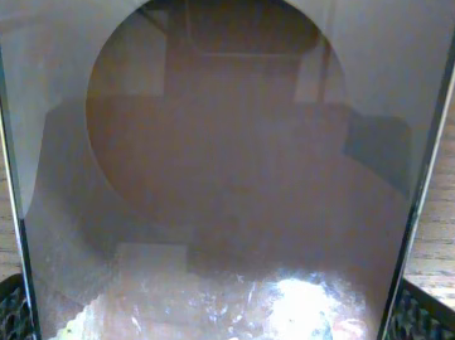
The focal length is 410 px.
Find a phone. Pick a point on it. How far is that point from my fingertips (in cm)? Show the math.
Where the fingertips would meet: at (203, 300), depth ≈ 9.5 cm
Phone: at (224, 62), depth ≈ 7.5 cm
Ahead = object depth - fingertip depth = 7.5 - 9.5 = -2.0 cm
Right of the fingertips ≈ 0.4 cm
Down from the fingertips ≈ -5.1 cm
Total distance = √(ahead² + right² + down²) = √((-2.0)² + 0.4² + (-5.1)²) = 5.5 cm
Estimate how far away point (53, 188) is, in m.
0.08
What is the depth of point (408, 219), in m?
0.09
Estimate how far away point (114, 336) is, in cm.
9.7
